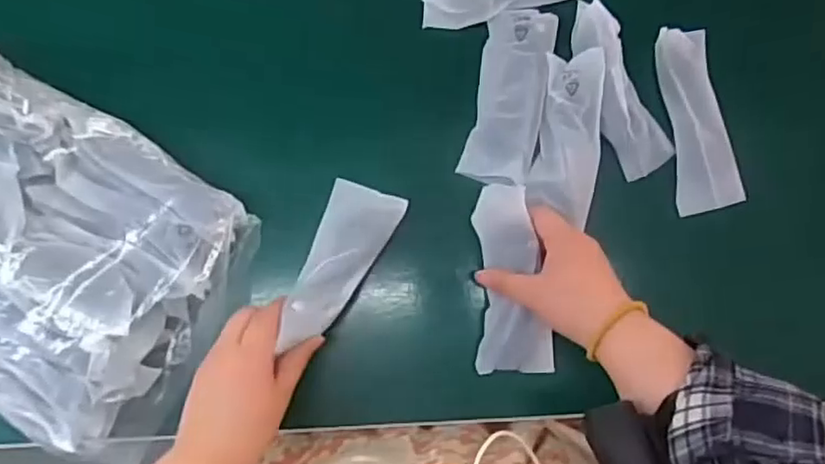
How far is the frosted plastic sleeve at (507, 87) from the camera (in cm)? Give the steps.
Edge pixels: (527, 9), (490, 183)
Physical size ≈ 14.4 cm
Size in the image = √((527 - 490)² + (183 - 9)²) = 178 px
Focal length ≈ 650 px
Distance from the camera = focal length · physical size / size in the image = 650 · 14.4 / 178 = 52.6 cm
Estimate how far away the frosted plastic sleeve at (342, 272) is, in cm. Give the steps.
Edge pixels: (351, 181), (279, 353)
Physical size ≈ 14.2 cm
Size in the image = √((351 - 279)² + (353 - 181)²) = 186 px
Distance from the camera = focal length · physical size / size in the image = 650 · 14.2 / 186 = 49.6 cm
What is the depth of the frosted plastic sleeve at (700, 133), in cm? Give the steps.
Edge pixels: (667, 27), (713, 211)
Physical size ≈ 15.2 cm
Size in the image = √((713 - 667)² + (211 - 27)²) = 190 px
Distance from the camera = focal length · physical size / size in the image = 650 · 15.2 / 190 = 52.0 cm
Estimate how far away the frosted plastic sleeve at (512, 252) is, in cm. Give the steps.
Edge pixels: (509, 185), (514, 371)
Physical size ≈ 14.3 cm
Size in the image = √((514 - 509)² + (371 - 185)²) = 186 px
Distance from the camera = focal length · physical size / size in the image = 650 · 14.3 / 186 = 50.0 cm
